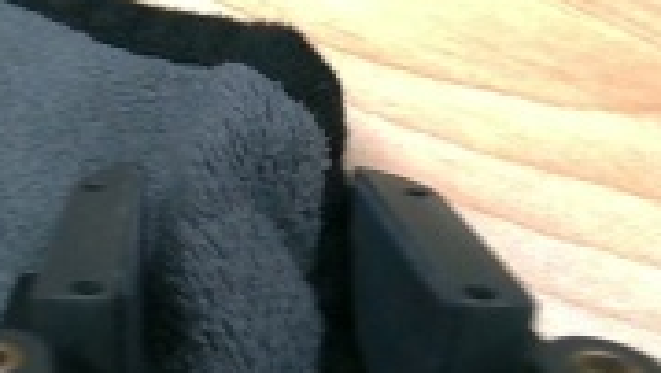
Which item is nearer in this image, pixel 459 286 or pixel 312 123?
pixel 459 286

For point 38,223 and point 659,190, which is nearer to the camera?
point 38,223

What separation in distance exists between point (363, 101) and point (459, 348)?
6.7 cm

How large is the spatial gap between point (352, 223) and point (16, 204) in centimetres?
4.3

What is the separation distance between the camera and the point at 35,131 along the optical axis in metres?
0.108

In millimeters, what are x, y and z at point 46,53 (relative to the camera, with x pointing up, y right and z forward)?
(21, -44, 119)

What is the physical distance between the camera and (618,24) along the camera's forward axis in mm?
148

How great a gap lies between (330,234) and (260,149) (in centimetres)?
1.4

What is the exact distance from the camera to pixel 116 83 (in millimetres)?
114

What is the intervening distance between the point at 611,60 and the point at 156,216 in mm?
85

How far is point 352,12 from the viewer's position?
0.473 ft

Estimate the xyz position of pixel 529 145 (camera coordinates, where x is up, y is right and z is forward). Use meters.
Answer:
(0.006, 0.030, 0.132)

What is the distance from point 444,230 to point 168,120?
0.042 m

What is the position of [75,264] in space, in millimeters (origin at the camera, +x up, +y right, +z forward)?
(-7, -24, 72)

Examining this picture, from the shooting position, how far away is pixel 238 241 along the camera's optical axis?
0.304 feet

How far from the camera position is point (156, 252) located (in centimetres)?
9.1

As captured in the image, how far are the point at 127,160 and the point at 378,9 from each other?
60mm

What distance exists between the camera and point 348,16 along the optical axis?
144mm

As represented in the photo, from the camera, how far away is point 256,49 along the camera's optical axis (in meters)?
0.109

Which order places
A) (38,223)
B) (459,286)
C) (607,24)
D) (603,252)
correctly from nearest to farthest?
(459,286) → (38,223) → (603,252) → (607,24)

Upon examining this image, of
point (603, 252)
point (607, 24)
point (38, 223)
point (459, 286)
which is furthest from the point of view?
point (607, 24)

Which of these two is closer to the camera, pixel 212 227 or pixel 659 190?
pixel 212 227

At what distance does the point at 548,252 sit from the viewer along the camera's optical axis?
123 millimetres
